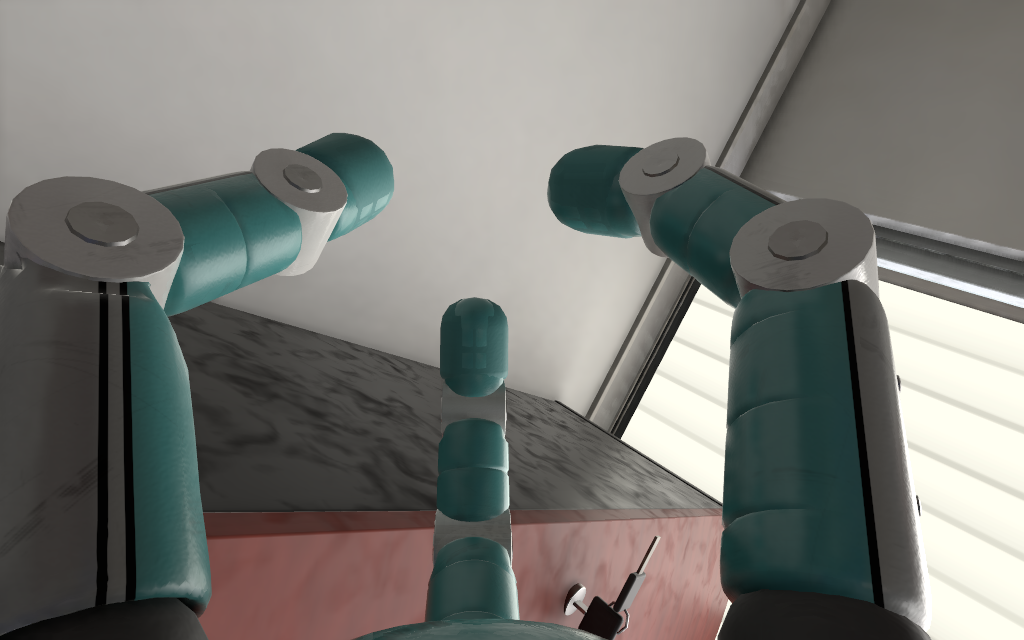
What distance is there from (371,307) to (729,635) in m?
0.555

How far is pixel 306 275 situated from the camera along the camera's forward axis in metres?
0.516

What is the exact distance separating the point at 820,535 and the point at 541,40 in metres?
0.637

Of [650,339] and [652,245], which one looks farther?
[650,339]

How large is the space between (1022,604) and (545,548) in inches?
29.00

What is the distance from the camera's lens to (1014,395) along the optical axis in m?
0.752

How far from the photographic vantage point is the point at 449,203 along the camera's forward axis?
601mm

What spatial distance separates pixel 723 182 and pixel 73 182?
9.2 centimetres

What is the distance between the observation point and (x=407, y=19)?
0.491 m

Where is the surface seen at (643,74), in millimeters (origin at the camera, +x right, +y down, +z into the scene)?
(173, -323, 746)

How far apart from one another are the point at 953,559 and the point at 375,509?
83.6 cm

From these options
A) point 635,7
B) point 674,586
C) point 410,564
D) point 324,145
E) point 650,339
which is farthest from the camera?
point 650,339

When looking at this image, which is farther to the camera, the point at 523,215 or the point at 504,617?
the point at 523,215

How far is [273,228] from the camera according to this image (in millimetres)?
88

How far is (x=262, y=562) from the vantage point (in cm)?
19.3

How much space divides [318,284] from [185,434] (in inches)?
19.34

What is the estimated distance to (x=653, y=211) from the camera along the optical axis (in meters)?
0.099

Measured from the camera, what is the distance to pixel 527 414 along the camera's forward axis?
2.207ft

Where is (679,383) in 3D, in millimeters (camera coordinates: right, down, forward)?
(299, 114, 1013)

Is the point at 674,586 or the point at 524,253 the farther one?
the point at 524,253

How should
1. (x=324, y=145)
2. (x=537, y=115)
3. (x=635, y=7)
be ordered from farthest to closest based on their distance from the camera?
(x=635, y=7), (x=537, y=115), (x=324, y=145)

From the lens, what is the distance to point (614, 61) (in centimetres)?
69.7

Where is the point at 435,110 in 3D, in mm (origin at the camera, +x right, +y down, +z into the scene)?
(-74, -202, 545)
